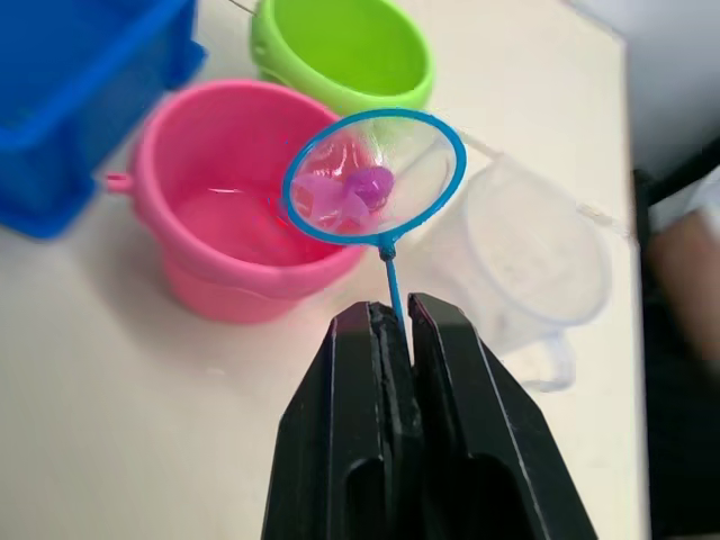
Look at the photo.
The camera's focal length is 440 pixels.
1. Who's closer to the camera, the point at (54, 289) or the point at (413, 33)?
the point at (54, 289)
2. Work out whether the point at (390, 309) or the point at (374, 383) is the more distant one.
the point at (390, 309)
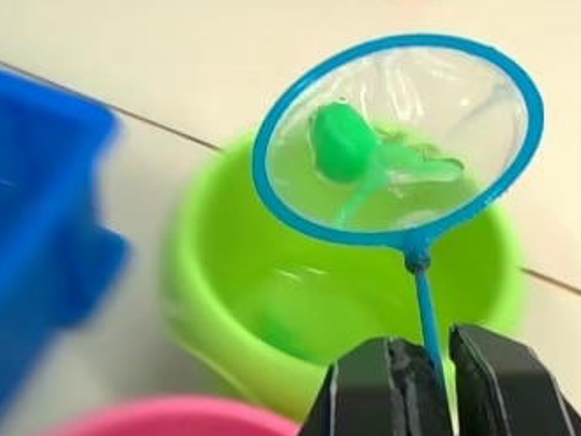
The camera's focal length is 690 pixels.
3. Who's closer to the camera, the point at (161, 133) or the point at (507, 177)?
the point at (507, 177)
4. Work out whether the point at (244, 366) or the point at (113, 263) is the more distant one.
the point at (113, 263)
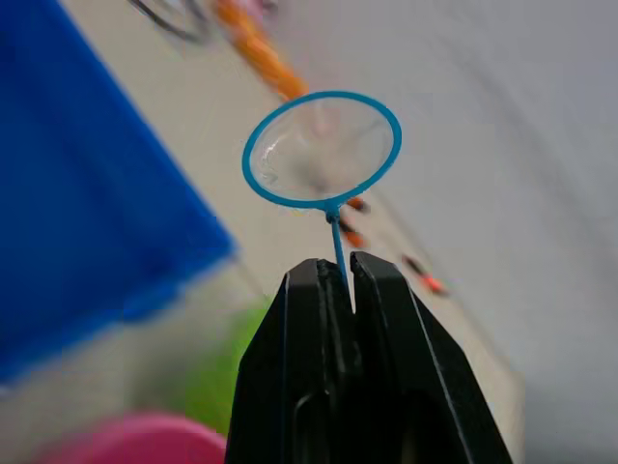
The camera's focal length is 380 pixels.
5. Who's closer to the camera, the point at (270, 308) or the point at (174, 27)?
the point at (270, 308)
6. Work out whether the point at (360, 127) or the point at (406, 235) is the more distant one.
the point at (406, 235)
